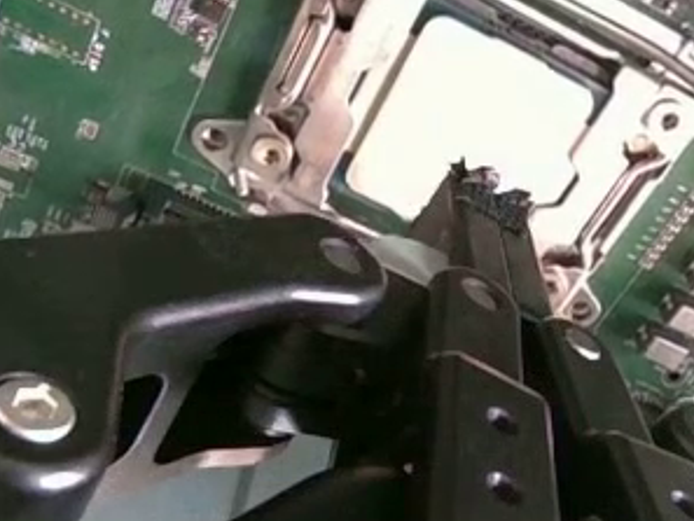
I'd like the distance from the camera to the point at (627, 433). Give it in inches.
Maybe 4.2in.
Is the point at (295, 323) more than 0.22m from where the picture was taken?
no
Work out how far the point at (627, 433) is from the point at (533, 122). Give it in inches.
My estimate is 3.8in.
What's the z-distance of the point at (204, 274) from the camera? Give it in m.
I'd say 0.099m.
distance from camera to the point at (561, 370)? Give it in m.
I'd estimate 0.117m.
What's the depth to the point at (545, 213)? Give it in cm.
Roughly 20.0cm.
